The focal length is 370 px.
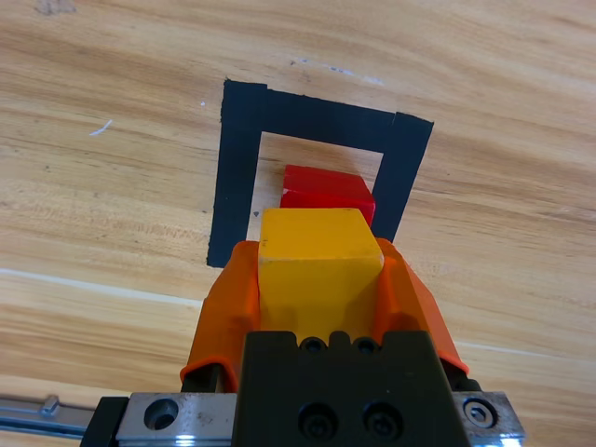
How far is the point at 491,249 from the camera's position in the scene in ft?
0.683

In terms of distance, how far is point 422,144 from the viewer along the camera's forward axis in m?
0.183

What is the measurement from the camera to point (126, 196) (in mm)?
196

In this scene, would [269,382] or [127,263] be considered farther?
[127,263]

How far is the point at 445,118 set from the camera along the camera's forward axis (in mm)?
177

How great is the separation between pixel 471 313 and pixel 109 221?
0.224 meters

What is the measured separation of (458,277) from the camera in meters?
0.217

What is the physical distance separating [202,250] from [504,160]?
170 millimetres

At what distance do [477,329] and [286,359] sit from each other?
20.1 cm

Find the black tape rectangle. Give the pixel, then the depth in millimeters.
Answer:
(235, 141), 183 millimeters

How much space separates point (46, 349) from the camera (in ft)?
0.804

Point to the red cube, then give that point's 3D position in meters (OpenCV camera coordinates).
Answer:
(327, 194), at (0.012, -0.016, 0.155)

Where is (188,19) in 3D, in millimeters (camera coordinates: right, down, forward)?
(-48, -94, 160)

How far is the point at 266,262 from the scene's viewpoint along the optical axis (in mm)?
116

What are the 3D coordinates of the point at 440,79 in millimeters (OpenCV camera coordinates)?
(66, -71, 169)

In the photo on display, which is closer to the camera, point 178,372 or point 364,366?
point 364,366

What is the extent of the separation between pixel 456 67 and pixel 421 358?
0.474ft

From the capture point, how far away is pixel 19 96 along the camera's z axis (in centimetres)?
17.4

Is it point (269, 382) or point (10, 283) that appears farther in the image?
point (10, 283)

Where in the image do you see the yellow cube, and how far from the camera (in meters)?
[319, 261], 0.116 meters
